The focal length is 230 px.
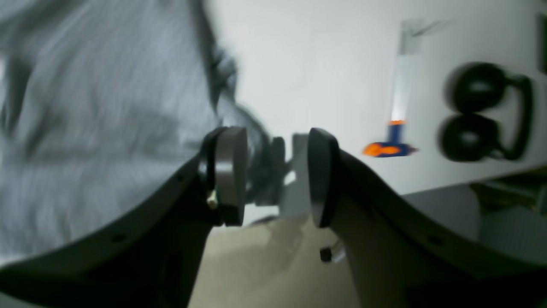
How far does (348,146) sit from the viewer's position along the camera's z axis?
336mm

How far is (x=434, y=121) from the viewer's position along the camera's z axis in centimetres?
36.9

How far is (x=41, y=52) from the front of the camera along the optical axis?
0.725 ft

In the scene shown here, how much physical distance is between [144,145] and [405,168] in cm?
37.3

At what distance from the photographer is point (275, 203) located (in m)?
0.319

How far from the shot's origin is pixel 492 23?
365 mm

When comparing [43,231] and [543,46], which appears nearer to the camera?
[43,231]

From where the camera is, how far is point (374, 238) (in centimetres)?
6.8

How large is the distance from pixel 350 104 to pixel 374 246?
0.284 metres

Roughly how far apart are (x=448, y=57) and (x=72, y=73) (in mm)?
490

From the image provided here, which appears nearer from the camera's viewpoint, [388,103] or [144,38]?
[144,38]

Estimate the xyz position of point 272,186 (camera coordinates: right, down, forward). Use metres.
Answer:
(-0.003, 0.043, 0.313)

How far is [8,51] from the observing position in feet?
0.701

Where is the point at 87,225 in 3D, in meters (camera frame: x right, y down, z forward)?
(-0.207, 0.079, 0.258)

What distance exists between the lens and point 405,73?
1.115ft

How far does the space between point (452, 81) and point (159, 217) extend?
45.4cm

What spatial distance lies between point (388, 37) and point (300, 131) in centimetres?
18.1

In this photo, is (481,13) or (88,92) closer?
(88,92)

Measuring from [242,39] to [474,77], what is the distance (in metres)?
0.332

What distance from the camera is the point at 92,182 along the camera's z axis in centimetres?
25.3

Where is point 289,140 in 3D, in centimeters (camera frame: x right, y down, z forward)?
(2.0, -1.8, 30.9)
